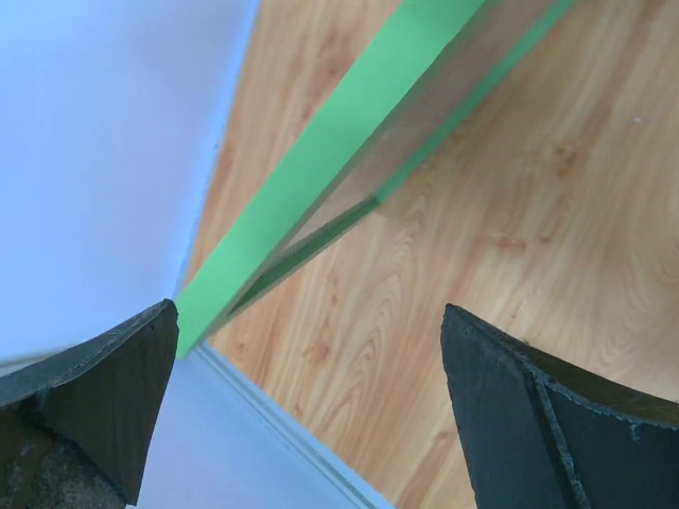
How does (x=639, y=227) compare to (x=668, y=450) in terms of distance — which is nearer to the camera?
(x=668, y=450)

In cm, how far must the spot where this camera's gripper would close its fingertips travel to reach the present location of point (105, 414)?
7.0

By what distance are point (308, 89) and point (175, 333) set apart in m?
0.48

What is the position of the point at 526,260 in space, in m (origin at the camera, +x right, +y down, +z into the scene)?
(0.171, 0.005, 0.432)

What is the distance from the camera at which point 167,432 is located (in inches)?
23.78

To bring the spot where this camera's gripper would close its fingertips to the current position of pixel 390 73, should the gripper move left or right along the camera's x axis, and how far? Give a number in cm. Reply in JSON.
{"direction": "right", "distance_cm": 2.9}

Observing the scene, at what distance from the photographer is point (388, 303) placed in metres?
0.51

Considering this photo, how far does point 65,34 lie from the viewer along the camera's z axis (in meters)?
0.46

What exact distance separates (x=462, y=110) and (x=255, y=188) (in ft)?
0.96

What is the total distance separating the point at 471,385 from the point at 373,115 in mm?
102

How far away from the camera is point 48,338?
1.976 ft

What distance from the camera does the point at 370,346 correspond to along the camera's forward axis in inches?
20.86

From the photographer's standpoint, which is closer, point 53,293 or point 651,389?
point 651,389

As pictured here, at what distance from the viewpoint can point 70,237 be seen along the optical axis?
56.2 centimetres

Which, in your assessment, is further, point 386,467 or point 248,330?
point 248,330

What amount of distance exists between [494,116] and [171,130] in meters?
0.41

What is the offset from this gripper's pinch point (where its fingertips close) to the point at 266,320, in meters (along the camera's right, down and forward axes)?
(-0.089, 0.071, 0.472)

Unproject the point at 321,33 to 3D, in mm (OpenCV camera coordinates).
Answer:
(-22, -264, 548)

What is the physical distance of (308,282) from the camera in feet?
1.89

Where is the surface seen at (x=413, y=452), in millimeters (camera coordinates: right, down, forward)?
(80, 217, 505)

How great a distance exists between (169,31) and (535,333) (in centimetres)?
52.5

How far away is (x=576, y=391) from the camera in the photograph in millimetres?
83

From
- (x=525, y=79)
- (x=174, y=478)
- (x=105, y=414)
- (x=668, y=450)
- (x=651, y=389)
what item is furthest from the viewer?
(x=174, y=478)

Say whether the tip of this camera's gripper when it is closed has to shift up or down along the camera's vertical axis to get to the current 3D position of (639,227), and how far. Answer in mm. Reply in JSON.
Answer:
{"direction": "up", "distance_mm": 41}

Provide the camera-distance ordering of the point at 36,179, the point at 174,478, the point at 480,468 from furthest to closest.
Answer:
the point at 174,478, the point at 36,179, the point at 480,468

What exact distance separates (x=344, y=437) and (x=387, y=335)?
5.74 inches

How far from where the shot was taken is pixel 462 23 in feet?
0.50
